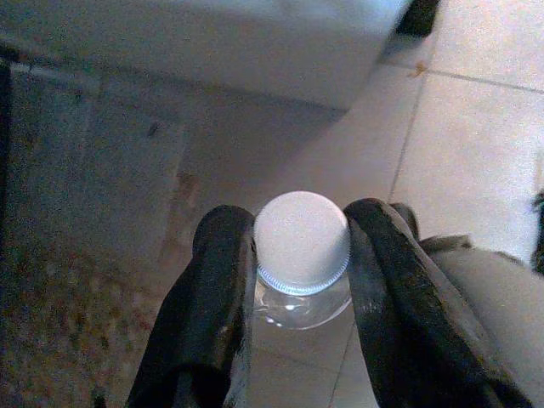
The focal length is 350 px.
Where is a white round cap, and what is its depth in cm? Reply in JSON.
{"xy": [301, 227], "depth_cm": 9.5}
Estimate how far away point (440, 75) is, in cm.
59.3
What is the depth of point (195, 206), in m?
0.67
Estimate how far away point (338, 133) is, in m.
0.59
